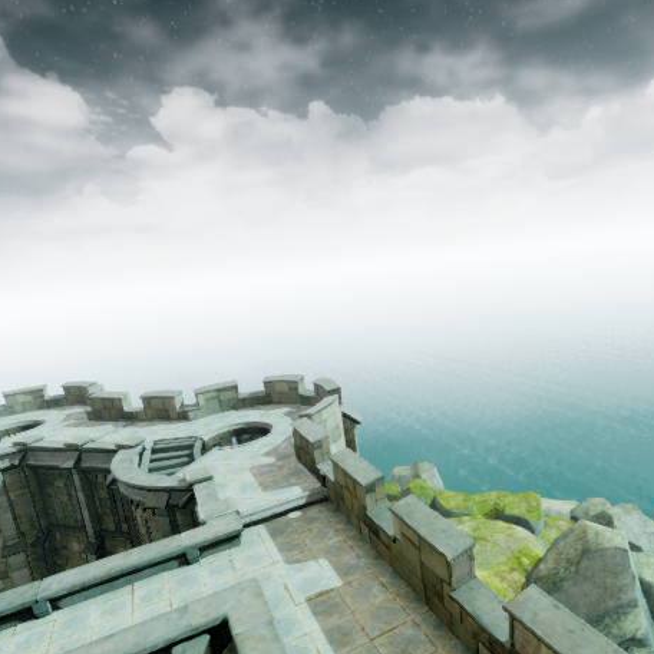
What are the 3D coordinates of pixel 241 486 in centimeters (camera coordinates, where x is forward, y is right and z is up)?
(1586, -287, -566)

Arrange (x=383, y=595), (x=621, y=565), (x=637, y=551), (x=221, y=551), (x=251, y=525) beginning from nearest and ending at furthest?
(x=383, y=595) → (x=221, y=551) → (x=251, y=525) → (x=621, y=565) → (x=637, y=551)

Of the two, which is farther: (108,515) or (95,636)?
(108,515)

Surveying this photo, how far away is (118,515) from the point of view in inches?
898

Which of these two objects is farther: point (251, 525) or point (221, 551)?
point (251, 525)

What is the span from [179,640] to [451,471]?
58654mm

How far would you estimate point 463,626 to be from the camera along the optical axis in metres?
7.98

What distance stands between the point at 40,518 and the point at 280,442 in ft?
47.4

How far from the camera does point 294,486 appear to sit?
15.2 meters

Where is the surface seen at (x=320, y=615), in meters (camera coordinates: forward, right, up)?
(9.58, -0.11, -6.36)

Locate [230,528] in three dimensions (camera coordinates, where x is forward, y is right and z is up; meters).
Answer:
(12.77, -2.65, -5.74)

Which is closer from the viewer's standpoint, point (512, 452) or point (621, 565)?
point (621, 565)

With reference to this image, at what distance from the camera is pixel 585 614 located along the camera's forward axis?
18261 millimetres

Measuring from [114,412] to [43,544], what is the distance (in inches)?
286

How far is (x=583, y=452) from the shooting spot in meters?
64.1

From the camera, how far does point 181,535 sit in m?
12.8

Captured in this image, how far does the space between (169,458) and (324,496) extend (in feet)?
32.6

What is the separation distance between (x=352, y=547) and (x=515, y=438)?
207ft

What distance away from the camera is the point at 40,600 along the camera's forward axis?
11130 mm

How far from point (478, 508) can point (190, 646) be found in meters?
23.8

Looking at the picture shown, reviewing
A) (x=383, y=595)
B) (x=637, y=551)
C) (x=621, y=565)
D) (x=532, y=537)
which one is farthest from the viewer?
(x=532, y=537)

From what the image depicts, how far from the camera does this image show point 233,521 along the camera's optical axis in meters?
13.1

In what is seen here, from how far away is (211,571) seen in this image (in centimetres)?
1187
